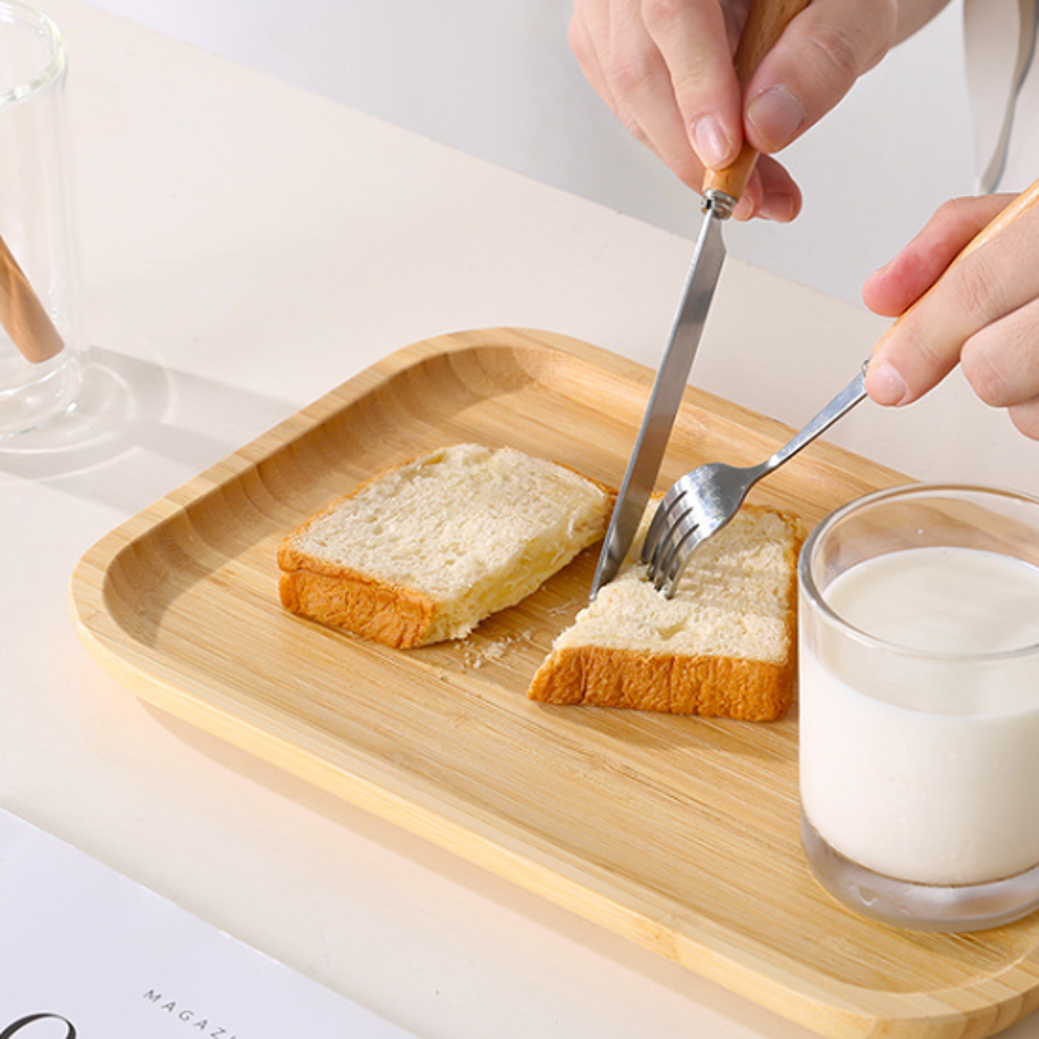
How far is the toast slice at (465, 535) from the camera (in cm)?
114.8
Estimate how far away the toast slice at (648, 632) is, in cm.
110.4
